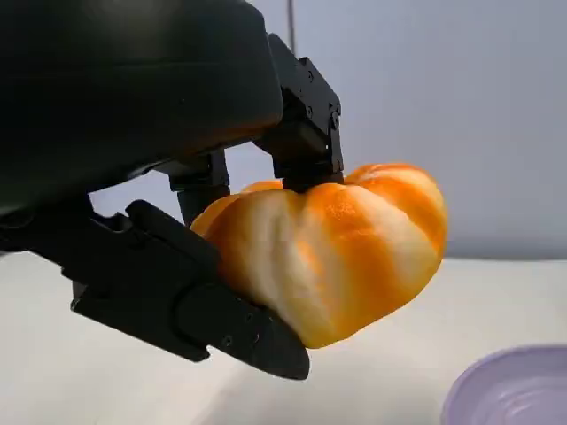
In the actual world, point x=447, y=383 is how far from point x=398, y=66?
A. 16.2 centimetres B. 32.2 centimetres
B

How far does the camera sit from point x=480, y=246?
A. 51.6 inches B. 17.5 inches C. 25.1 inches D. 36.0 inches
B

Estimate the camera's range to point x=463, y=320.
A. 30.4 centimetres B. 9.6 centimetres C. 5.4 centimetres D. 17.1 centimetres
A

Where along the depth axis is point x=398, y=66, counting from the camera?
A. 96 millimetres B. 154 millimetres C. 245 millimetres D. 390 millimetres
D

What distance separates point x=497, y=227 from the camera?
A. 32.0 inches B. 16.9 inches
B

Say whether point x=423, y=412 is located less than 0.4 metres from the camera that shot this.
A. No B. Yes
B

